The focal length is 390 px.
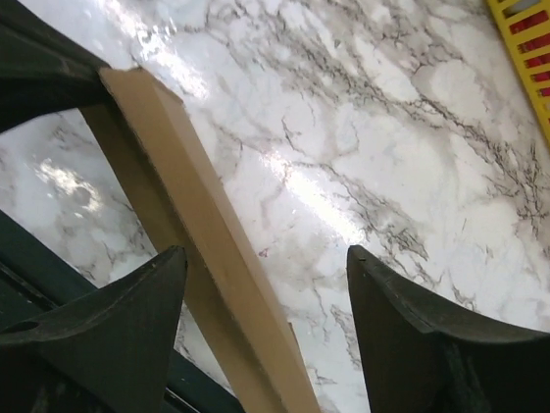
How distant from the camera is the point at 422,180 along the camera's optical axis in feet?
1.13

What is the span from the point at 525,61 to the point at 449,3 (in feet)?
0.27

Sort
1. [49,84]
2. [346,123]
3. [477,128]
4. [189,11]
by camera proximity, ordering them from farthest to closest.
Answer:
[477,128]
[346,123]
[189,11]
[49,84]

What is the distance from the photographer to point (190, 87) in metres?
0.30

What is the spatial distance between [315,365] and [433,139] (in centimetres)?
22.8

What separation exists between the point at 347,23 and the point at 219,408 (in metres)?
0.35

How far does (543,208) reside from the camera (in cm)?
37.3

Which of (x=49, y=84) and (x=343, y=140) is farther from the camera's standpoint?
(x=343, y=140)

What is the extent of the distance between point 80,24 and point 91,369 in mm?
279

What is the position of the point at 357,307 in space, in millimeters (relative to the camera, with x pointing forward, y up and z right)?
(130, -34, 28)

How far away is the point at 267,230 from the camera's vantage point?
32.1 cm

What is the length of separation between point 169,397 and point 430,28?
0.39 m

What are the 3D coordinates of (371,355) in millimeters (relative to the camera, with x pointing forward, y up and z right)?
(110, -43, 28)

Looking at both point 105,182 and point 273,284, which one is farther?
point 273,284

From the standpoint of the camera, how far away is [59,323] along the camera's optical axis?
3.08 inches

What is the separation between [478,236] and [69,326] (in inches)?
14.57

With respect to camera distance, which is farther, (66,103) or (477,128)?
(477,128)

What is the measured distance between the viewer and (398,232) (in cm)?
34.5

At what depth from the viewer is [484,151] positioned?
1.156 feet

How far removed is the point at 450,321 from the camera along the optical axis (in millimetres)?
75

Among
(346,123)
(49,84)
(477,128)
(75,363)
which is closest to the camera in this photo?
(75,363)

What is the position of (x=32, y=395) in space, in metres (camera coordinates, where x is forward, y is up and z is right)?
(0.059, -0.029, -0.037)

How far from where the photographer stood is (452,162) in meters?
0.35
